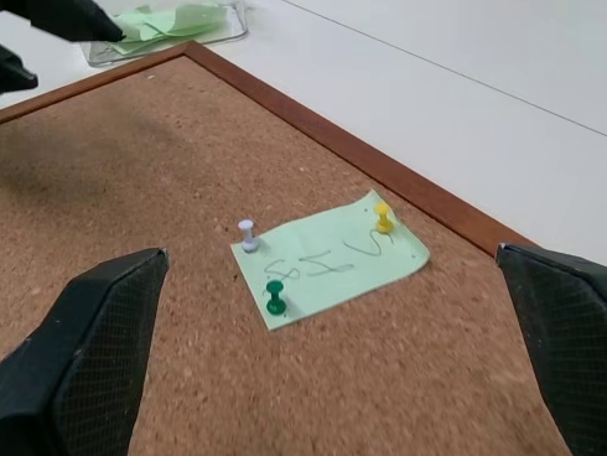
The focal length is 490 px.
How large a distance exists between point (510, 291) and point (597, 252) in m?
0.145

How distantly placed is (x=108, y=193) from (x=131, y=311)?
0.192m

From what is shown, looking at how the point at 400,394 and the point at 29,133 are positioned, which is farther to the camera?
the point at 29,133

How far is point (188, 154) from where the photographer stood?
0.909 ft

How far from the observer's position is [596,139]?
0.917 feet

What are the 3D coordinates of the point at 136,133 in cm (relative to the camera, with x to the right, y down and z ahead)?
(-10.4, -5.9, 29.9)

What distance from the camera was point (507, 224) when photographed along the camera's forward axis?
0.235 m

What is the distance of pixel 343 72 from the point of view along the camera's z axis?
1.197 feet

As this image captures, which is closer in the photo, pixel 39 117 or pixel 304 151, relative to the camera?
pixel 304 151

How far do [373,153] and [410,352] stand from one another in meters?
0.121

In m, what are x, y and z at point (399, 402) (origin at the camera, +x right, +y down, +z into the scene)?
(0.032, 0.058, 0.164)

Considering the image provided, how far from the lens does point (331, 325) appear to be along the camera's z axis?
0.188 m

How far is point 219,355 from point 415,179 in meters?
0.130

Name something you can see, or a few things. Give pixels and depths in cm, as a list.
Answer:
- green note (332, 255): 21.2 cm

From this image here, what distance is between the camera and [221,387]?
0.171m

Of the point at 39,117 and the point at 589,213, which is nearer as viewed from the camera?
the point at 589,213

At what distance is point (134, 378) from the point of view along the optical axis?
8.1 cm

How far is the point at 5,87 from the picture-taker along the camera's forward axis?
220 mm
